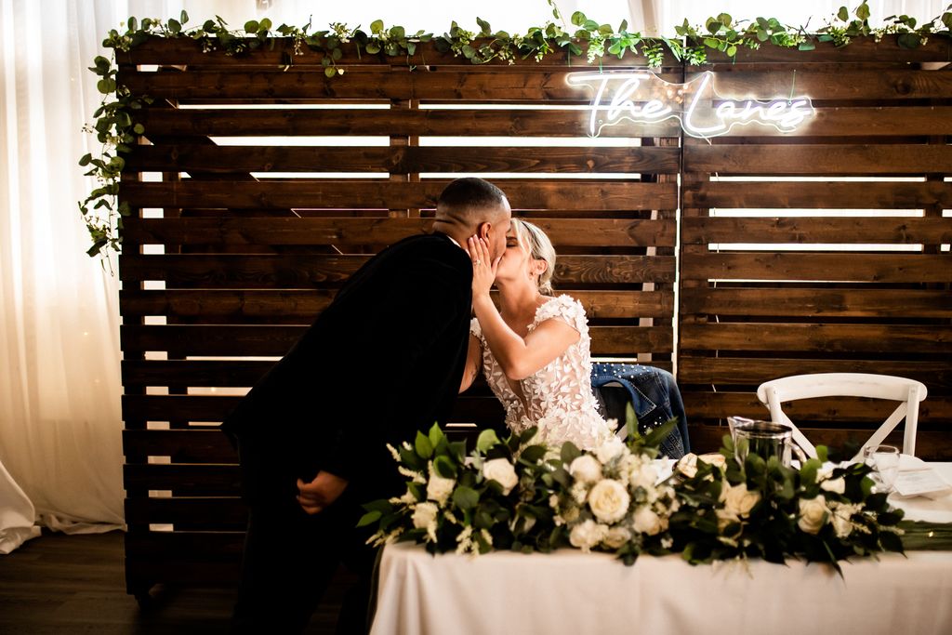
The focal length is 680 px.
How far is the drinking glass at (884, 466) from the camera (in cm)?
171.3
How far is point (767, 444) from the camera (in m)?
1.615
